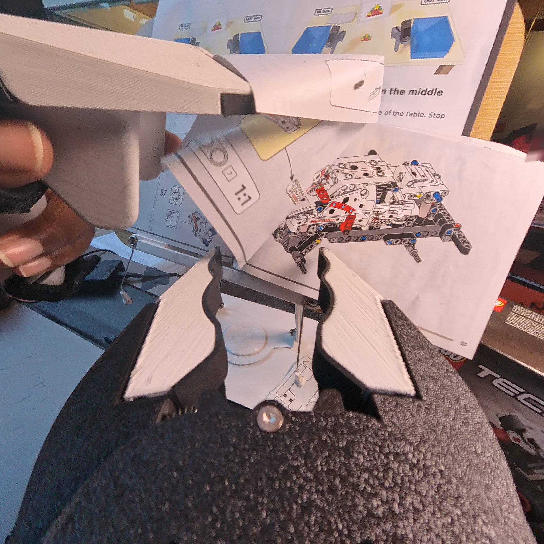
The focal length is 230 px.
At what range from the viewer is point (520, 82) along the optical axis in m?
2.393

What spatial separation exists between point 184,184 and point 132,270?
18.01 inches

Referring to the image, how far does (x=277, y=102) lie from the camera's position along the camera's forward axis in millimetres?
81

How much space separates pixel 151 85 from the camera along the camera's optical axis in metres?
0.062

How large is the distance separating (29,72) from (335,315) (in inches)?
4.20

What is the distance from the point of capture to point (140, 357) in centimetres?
6.9

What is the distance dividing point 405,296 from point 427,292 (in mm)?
14

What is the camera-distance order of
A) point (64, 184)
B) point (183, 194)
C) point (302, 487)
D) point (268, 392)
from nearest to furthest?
point (302, 487), point (64, 184), point (183, 194), point (268, 392)

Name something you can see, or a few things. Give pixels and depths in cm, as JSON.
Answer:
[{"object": "page", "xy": [318, 88], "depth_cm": 8.8}, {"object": "white metal stand", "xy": [253, 338], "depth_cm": 33.1}, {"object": "build booklet", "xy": [427, 288], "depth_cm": 15.1}]

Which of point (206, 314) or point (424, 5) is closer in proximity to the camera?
point (206, 314)

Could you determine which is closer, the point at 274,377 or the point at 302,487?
the point at 302,487

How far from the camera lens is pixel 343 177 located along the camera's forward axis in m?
0.160

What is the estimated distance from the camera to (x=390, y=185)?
153mm

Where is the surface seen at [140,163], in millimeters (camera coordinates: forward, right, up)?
(123, -71, 58)

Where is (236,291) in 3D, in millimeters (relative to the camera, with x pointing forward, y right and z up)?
(447, -69, -38)

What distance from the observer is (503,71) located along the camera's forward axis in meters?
0.138

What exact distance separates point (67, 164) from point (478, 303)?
216 millimetres

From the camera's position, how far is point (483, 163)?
0.454ft
